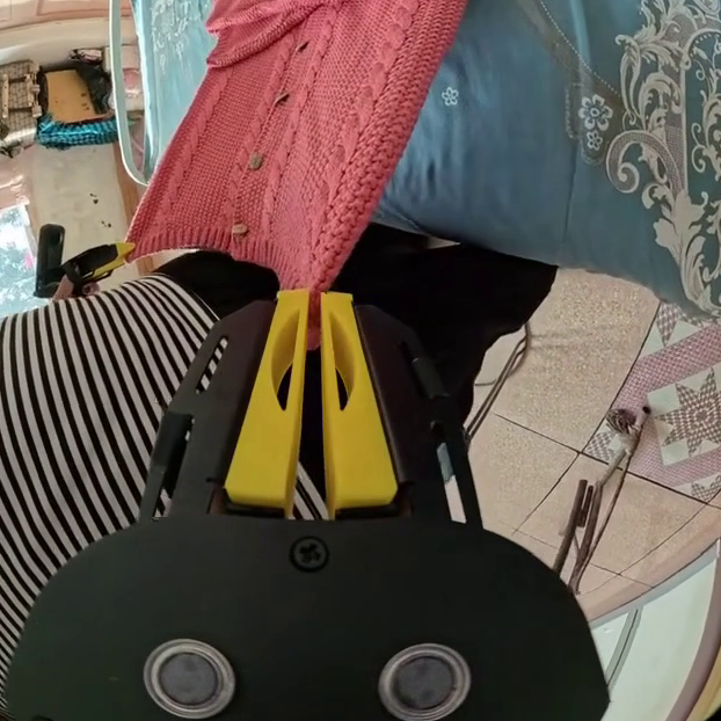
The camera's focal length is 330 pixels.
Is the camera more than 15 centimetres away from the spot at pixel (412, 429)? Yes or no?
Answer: no
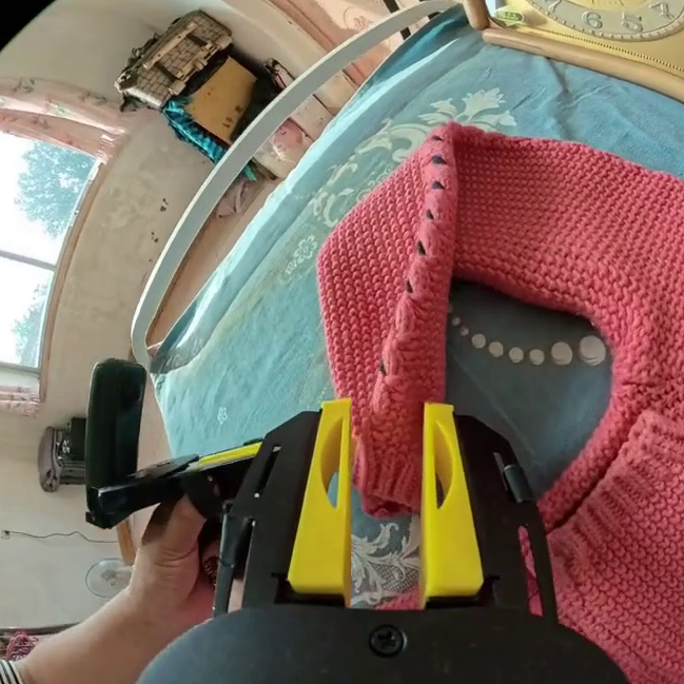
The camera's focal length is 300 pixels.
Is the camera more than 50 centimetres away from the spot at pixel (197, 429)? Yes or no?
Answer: no
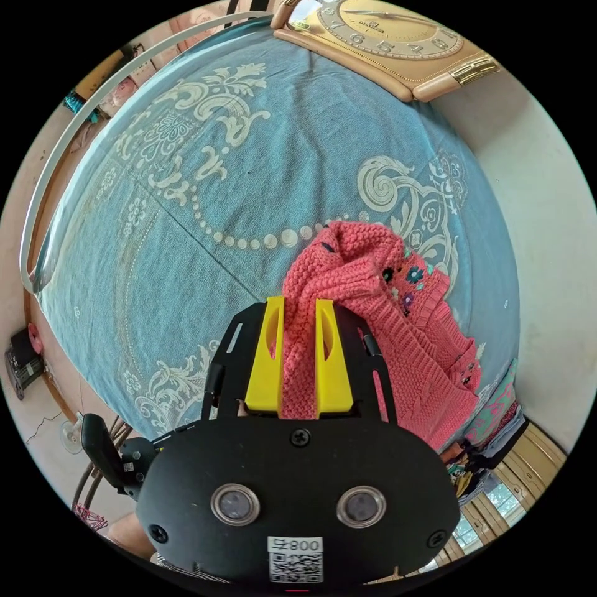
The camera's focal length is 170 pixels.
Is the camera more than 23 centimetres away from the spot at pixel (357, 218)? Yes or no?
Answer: no
